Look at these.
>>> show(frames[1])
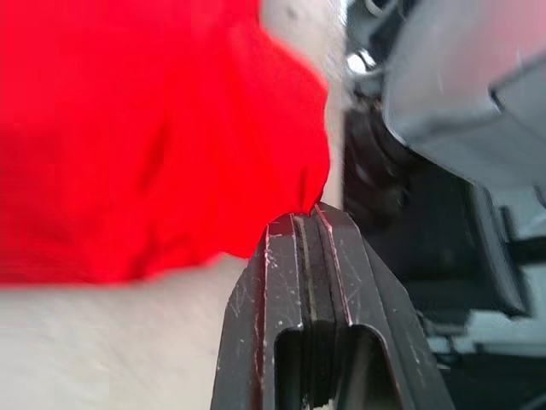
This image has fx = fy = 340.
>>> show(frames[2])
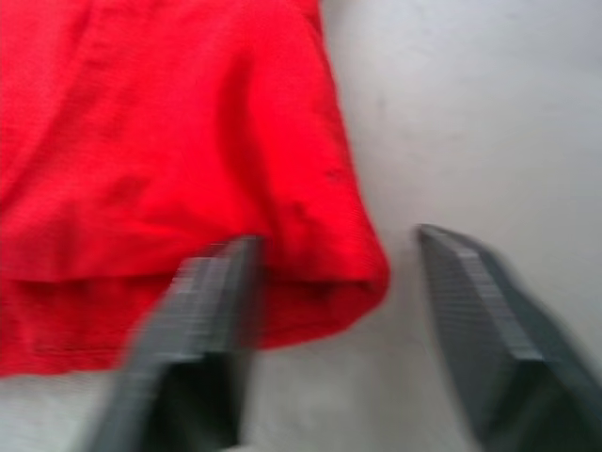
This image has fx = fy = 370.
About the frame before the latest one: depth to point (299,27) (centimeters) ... 25.3
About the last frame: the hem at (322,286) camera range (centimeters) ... 9.3
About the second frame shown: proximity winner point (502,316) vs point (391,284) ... point (502,316)
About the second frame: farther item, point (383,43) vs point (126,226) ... point (383,43)
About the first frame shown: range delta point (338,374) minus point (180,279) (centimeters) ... -7.8
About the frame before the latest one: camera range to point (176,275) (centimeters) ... 13.7
